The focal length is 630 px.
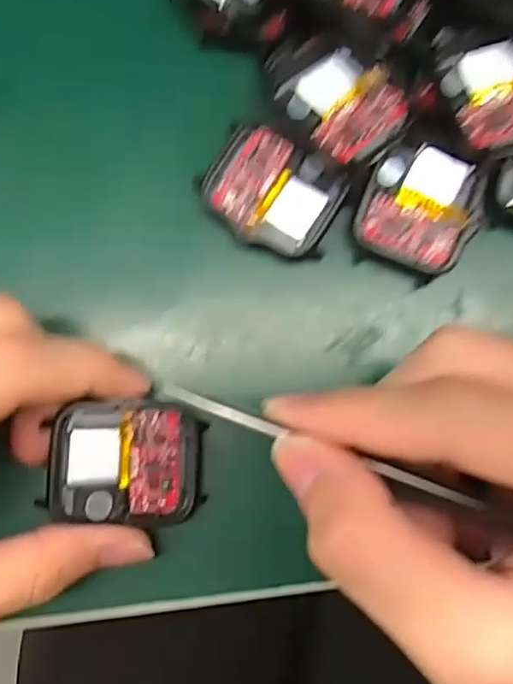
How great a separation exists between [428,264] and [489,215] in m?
0.030

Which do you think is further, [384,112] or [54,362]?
[384,112]

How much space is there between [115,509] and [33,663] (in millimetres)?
215

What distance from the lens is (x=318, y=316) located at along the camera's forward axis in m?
0.209

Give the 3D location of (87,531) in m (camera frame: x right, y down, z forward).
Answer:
(-0.047, 0.053, 0.183)

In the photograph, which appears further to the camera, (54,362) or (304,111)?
(304,111)

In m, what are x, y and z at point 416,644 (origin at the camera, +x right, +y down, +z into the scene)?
(0.034, 0.064, 0.137)

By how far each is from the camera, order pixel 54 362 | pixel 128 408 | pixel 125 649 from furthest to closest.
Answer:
pixel 125 649 → pixel 128 408 → pixel 54 362

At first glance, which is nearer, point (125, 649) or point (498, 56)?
point (498, 56)

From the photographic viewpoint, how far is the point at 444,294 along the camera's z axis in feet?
0.689

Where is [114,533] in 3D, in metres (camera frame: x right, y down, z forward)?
(-0.040, 0.055, 0.186)

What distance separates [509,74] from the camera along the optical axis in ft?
0.658

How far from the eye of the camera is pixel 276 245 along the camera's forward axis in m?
0.206

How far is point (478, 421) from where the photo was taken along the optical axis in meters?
0.136

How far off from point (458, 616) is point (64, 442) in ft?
0.390

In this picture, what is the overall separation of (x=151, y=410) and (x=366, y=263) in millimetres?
86

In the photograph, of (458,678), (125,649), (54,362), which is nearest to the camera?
(458,678)

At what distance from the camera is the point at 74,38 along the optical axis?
22.0 centimetres

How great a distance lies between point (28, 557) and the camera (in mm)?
179

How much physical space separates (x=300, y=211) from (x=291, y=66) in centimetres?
4.7

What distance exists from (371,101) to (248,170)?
0.151 ft

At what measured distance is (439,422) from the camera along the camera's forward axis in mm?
139

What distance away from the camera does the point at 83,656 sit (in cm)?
36.1
